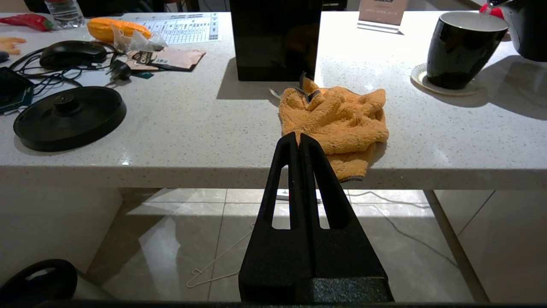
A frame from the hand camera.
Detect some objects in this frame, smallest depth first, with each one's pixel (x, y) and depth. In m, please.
1. orange cloth: [348, 125]; 0.362 m
2. black cup: [462, 43]; 0.397 m
3. black box: [274, 40]; 0.438 m
4. white coaster: [418, 74]; 0.494 m
5. black computer mouse: [67, 54]; 0.523 m
6. yellow corn: [100, 28]; 0.593 m
7. red chili pepper: [36, 22]; 0.688 m
8. white printed paper: [180, 28]; 0.693 m

